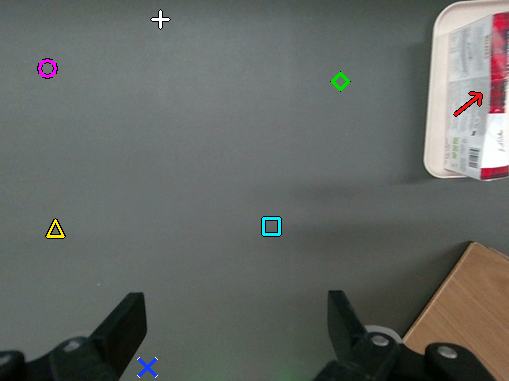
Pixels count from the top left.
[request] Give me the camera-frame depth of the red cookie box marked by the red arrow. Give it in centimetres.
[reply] It's about 42.1 cm away.
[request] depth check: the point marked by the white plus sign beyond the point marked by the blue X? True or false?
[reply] False.
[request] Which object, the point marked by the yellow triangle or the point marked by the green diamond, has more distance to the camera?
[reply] The point marked by the yellow triangle is farther.
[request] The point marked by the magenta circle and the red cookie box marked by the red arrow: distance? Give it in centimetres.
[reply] Straight line: 65.8 cm.
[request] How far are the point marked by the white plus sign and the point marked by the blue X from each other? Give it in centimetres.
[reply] Approximately 66.7 cm.
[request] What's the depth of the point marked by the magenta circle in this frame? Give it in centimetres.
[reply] About 51.5 cm from the camera.
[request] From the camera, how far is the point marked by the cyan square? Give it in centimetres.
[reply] I'd say 56.3 cm.
